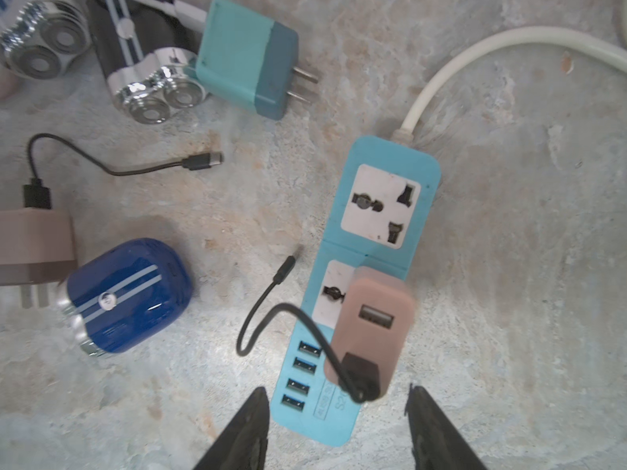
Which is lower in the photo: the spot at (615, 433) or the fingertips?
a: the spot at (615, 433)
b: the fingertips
a
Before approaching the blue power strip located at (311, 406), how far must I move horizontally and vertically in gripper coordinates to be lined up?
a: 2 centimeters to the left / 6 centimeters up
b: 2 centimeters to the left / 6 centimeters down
b
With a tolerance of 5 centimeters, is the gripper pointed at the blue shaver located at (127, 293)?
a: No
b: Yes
a
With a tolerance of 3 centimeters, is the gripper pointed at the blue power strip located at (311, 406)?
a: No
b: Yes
a
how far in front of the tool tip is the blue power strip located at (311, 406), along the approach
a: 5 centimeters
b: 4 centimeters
b
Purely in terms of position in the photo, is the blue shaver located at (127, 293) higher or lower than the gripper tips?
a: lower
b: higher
b
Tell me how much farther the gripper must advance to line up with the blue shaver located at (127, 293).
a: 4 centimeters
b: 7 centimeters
b
